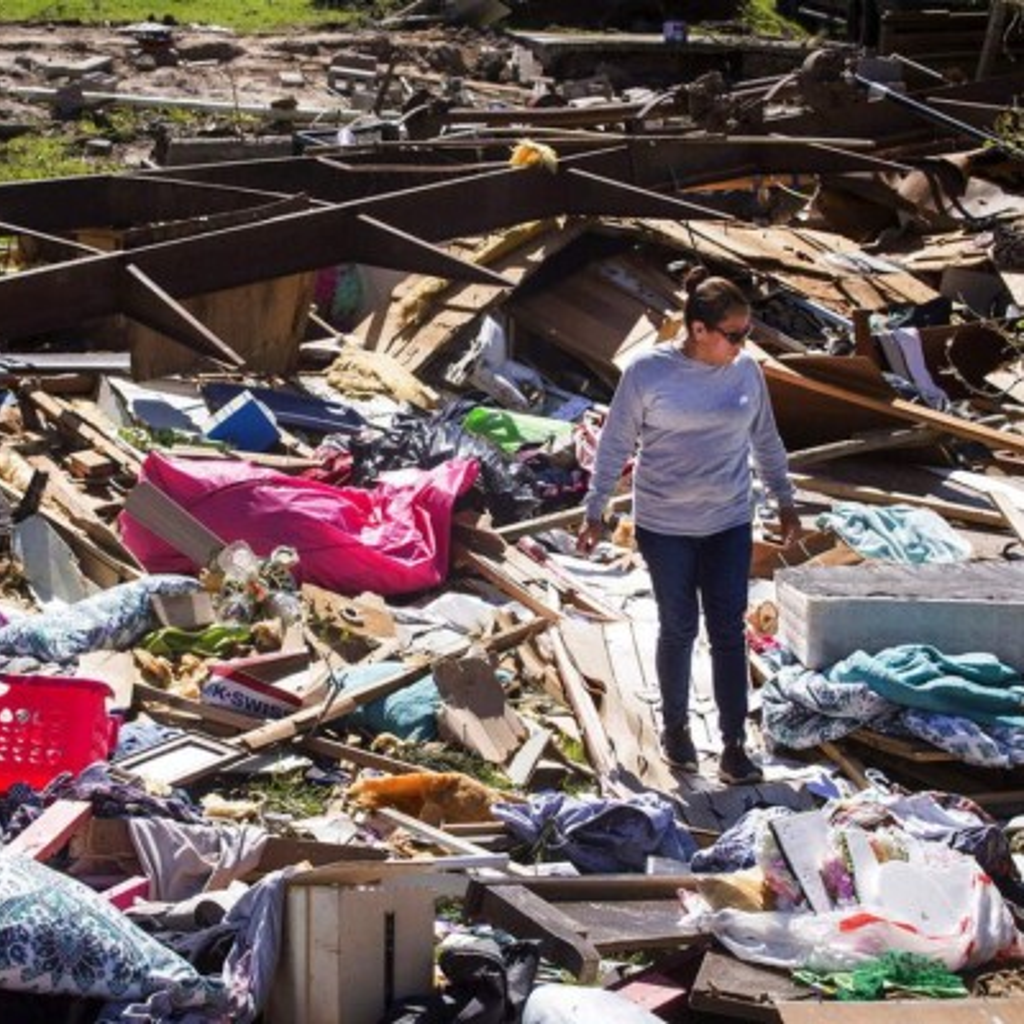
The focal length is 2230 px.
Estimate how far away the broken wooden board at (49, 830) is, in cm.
673.8
